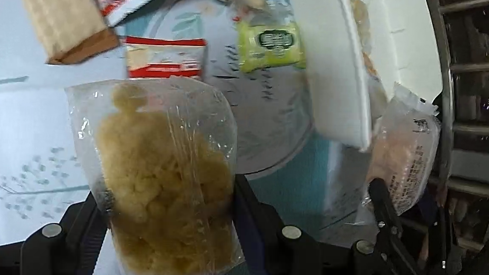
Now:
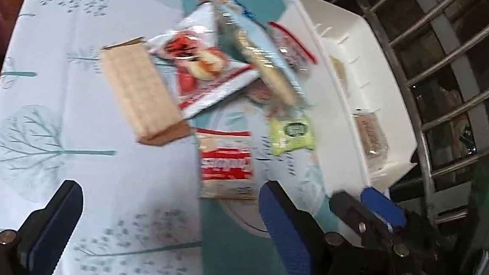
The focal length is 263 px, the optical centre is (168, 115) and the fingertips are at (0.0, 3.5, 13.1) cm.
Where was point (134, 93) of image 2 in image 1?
[44, 5]
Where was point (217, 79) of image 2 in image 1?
out of view
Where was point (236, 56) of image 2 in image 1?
out of view
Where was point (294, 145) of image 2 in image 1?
[270, 61]
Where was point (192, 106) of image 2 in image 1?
[117, 10]
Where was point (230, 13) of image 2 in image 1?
out of view
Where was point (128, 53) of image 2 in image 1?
out of view
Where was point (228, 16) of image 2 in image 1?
out of view
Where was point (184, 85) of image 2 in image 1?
out of view
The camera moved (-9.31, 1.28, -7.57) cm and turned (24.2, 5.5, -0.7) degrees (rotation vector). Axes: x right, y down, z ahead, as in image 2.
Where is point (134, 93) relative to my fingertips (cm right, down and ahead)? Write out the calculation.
Match in image 1: (44, 5)
Lens distortion: too large to triangulate
Depth ~ 28.7 cm
Right of the camera = (x - centre x) * depth / focal length = (134 - 168) * 28.7 / 263 = -3.7 cm
Down from the camera = (y - centre y) * depth / focal length = (93 - 115) * 28.7 / 263 = -2.4 cm
Offset = (right, down, depth) - fingertips = (-3.7, -2.4, 28.7) - (0.0, 3.5, 13.1) = (-3.7, -5.9, 15.6) cm
Between the fingers? no
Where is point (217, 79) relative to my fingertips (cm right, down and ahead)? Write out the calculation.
Match in image 1: out of view, so can't triangulate
Depth ~ 28.8 cm
Right of the camera = (x - centre x) * depth / focal length = (217 - 168) * 28.8 / 263 = 5.4 cm
Down from the camera = (y - centre y) * depth / focal length = (79 - 115) * 28.8 / 263 = -3.9 cm
Offset = (right, down, depth) - fingertips = (5.4, -3.9, 28.8) - (0.0, 3.5, 13.1) = (5.4, -7.4, 15.7) cm
Between the fingers? no
